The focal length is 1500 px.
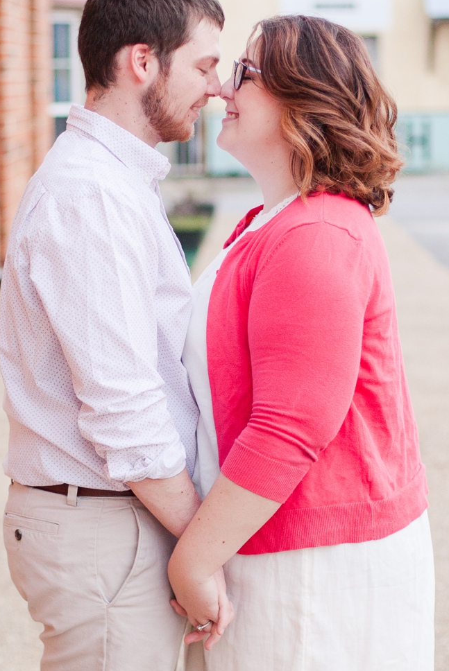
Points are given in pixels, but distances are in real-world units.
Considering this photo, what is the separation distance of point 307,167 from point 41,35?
10.5m

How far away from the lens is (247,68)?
2.39 meters

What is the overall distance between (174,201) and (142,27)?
19.2m

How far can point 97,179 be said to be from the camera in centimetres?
236

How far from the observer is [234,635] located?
245 cm

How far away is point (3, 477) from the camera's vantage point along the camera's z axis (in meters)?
6.64

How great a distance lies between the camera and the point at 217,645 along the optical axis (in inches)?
97.3

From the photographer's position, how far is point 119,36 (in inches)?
95.0

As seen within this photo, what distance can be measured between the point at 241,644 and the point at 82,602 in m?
0.27

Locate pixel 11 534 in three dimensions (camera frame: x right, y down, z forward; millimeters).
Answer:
(-357, 332, 2519)

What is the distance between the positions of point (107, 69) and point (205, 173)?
1154 inches

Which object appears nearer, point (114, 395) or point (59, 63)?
point (114, 395)

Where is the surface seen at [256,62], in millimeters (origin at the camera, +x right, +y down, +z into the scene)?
(51, -437, 2380)

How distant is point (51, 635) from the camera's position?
8.32 feet

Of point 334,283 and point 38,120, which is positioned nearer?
point 334,283

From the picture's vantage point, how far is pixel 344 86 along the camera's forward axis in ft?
7.68

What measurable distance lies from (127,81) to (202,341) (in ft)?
1.45

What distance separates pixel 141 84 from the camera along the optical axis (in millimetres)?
2439

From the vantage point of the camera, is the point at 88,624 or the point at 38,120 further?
the point at 38,120

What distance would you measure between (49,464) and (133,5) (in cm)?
76

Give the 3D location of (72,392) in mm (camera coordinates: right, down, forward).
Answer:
(-248, 93, 2446)
